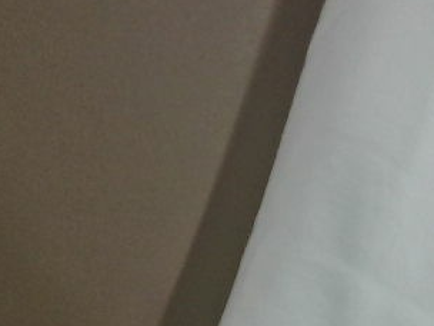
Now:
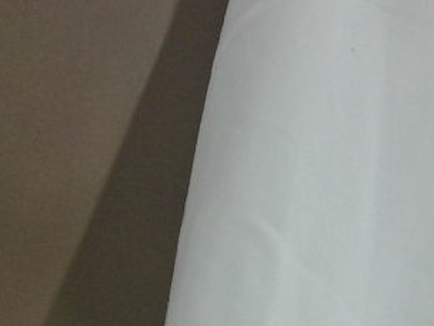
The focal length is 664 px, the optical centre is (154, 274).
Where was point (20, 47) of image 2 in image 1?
[94, 22]
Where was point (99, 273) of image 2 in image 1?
[192, 310]
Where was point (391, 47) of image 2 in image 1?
out of view
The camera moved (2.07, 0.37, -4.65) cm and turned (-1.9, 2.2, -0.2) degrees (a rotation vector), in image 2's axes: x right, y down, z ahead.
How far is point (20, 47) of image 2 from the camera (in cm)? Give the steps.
In image 1: (94, 22)
Lens distortion: small
With the camera's turn undone = (94, 22) rotated by (1.9, -2.2, 0.2) degrees = (68, -5)
Disparity in y = -5 - 47 = -52 px
Pixels from centre = -5 - 274 = -279 px
Depth = (focal length * move down - pixels from centre * move ahead) / disparity = (664 * 0.37 - (-279) * (-4.65)) / (-52) = (245.68 - 1297.35) / (-52) = -1051.67 / (-52) = 20.2 cm
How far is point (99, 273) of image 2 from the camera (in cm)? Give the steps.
In image 1: (192, 310)
Lens distortion: small
With the camera's turn undone = (192, 310) rotated by (1.9, -2.2, 0.2) degrees = (166, 288)
Disparity in x = 166 - 99 = 67 px
Pixels from centre = 166 - 154 = 12 px
Depth = (focal length * move right - pixels from centre * move ahead) / disparity = (664 * 2.07 - 12 * (-4.65)) / 67 = (1374.48 - (-55.8)) / 67 = 1430.28 / 67 = 21.3 cm
